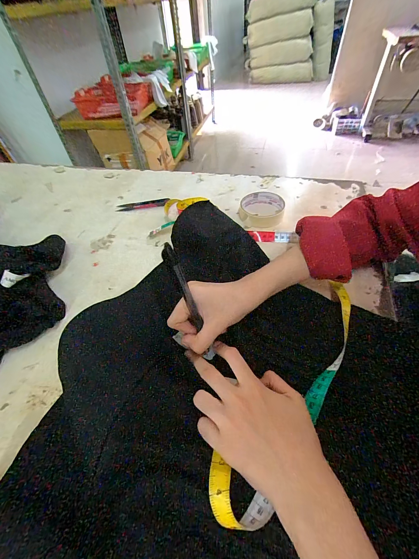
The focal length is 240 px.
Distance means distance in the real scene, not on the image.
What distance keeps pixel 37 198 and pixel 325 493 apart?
28.47 inches

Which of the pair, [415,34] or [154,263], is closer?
[154,263]

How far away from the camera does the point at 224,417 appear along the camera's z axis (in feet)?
0.728

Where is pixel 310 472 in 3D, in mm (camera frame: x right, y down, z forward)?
(76, 146, 182)

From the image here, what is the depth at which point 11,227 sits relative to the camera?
1.647ft

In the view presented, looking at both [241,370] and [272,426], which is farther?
[241,370]

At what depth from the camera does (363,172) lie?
1918 mm

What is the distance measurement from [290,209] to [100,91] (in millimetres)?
1406

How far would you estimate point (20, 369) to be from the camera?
303 millimetres

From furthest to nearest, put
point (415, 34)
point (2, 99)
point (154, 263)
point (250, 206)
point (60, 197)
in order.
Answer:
point (415, 34) → point (2, 99) → point (60, 197) → point (250, 206) → point (154, 263)

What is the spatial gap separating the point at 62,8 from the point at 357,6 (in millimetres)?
2100

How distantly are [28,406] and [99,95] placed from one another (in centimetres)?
156.2

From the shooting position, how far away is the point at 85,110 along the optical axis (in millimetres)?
1296

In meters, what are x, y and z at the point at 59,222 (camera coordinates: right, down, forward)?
(-0.315, -0.119, 0.504)

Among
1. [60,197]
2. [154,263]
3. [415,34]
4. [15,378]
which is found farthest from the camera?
[415,34]

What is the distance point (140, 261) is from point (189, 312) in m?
0.182

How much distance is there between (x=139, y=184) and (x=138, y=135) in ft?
3.674

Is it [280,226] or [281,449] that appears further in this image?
[280,226]

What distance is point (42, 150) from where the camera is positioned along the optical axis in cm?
172.1

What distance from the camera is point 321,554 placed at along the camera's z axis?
15.7 centimetres

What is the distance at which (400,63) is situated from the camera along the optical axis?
185.3cm

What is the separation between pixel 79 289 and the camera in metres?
0.379

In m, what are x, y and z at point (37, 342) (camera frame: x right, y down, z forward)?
(-0.231, 0.085, 0.322)
